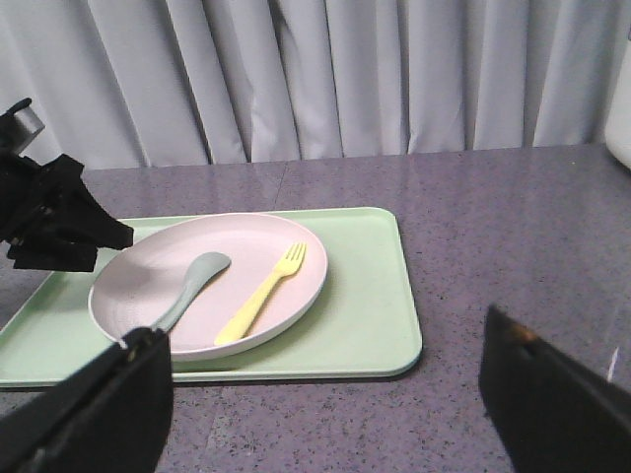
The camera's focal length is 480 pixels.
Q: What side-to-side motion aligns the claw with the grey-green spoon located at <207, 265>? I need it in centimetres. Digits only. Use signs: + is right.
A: -11.5
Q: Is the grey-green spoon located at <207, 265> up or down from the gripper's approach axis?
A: down
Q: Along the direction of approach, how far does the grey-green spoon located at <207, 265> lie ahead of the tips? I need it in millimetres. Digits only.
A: 359
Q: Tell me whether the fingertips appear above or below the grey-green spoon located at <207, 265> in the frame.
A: below
